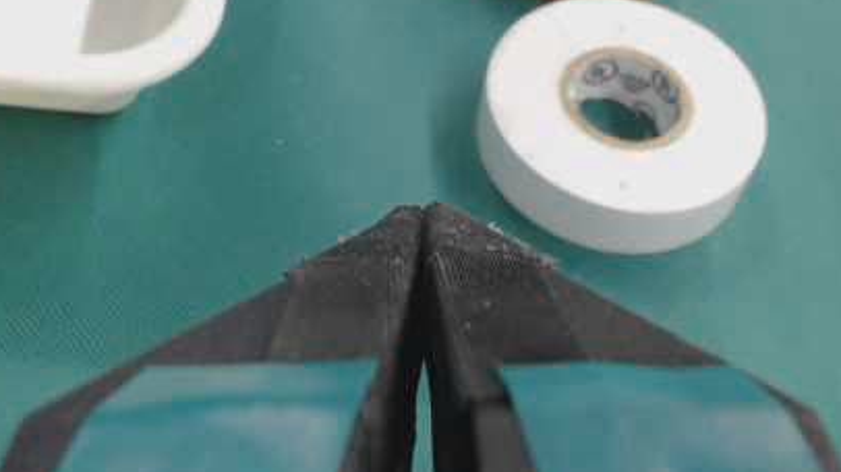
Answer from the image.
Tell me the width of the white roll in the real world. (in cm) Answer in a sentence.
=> I'd estimate 5.8 centimeters.
